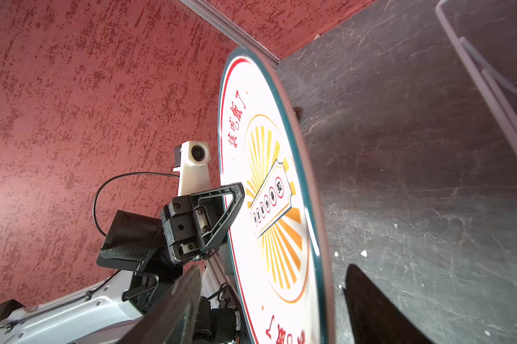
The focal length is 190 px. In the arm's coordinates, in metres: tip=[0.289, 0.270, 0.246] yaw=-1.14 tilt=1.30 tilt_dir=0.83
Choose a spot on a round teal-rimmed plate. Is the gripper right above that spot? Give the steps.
Round teal-rimmed plate: at (278, 235)
Spot straight below the gripper: (299, 281)
Gap right in the image ≈ -0.016 m
Gap up in the image ≈ 0.026 m
Image right, in the arm's axes = (cos(yaw), sin(yaw)) = (cos(-1.14), sin(-1.14)) = (0.418, -0.909)
Image up, in the arm's axes = (-sin(yaw), cos(yaw)) = (0.909, 0.418)
Move = gap right · image right + gap up · image up = -0.016 · (0.418, -0.909) + 0.026 · (0.909, 0.418) = (0.017, 0.025) m
Target = tip + move = (0.289, 0.270) + (0.017, 0.025) = (0.306, 0.295) m
Distance to move = √(0.017² + 0.025²) = 0.030 m
Lined up (within 0.02 m)? 0.030 ≥ 0.02, so no
